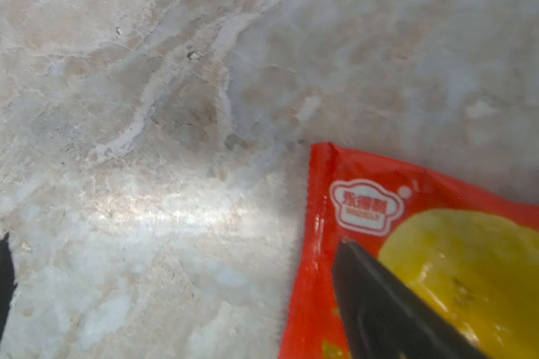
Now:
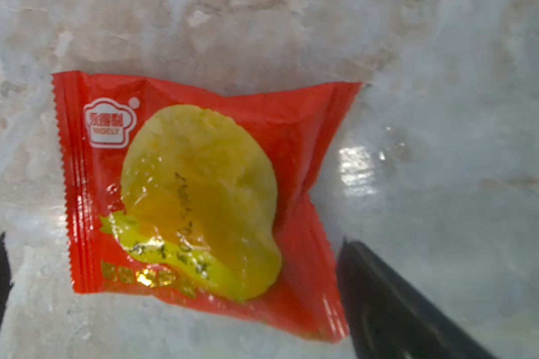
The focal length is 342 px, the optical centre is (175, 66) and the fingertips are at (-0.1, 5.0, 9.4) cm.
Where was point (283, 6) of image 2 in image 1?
out of view
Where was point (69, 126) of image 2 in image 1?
[316, 199]
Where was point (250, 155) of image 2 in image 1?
out of view
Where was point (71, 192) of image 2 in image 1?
[299, 264]
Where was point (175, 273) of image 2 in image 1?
out of view
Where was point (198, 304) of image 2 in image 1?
out of view
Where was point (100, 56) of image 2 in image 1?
[350, 128]
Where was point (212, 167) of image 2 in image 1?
[529, 292]
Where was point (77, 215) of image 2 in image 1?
[301, 288]
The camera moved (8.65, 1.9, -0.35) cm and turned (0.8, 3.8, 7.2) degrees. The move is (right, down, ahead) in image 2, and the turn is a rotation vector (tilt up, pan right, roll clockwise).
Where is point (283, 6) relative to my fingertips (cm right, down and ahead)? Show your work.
Match in image 1: out of view, so can't triangulate
Depth by eye ≈ 11.8 cm
Right of the camera ≈ 3.7 cm
Down from the camera ≈ -1.9 cm
Offset = (right, down, depth) − fingertips = (3.7, -1.9, 11.8) − (-0.1, 5.0, 9.4) = (3.8, -6.9, 2.4) cm
If I closed now, would that point be between the fingertips? no
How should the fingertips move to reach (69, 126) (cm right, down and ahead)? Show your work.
Match in image 1: (316, 199)
Lens distortion: small
With the camera's turn undone = (316, 199) rotated by (-0.8, -3.8, -7.2) degrees = (306, 184)
Parallax in x = 306 − 69 = 237 px
Pixels from centre = 306 − 175 = 131 px
Depth = (focal length × move right − pixels from centre × move ahead) ÷ parallax = (342 × 8.65 − 131 × (-0.35)) ÷ 237 = (2958.3 − (-45.85)) ÷ 237 = 3004.15 ÷ 237 = 12.7 cm
Right of the camera = (x − centre x) × depth ÷ focal length = (69 − 175) × 12.7 ÷ 342 = -3.9 cm
Down from the camera = (y − centre y) × depth ÷ focal length = (126 − 66) × 12.7 ÷ 342 = 2.2 cm
Offset = (right, down, depth) − fingertips = (-3.9, 2.2, 12.7) − (-0.1, 5.0, 9.4) = (-3.8, -2.8, 3.3) cm
If I closed now, would that point be between the fingertips? no
